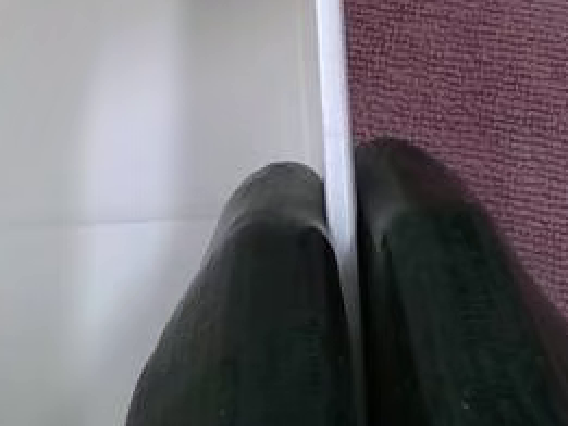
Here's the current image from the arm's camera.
Tell me the distance from the viewpoint to the spot at [136, 414]. No need to be exact. Roughly 3 inches
I wonder if the spot at [425, 364] is further away from the camera than the spot at [331, 98]. Return a boolean. False
Compared with the spot at [362, 374], is the spot at [38, 148] farther from the camera? Return a boolean. True
So which is further, the spot at [77, 322] or the spot at [357, 272]? The spot at [77, 322]
What distance separates the spot at [77, 322] from the spot at [331, 98]? No need to be exact. Roughly 3 inches
distance the spot at [357, 272] and the spot at [38, 148]
No need to be exact. Roughly 4 inches
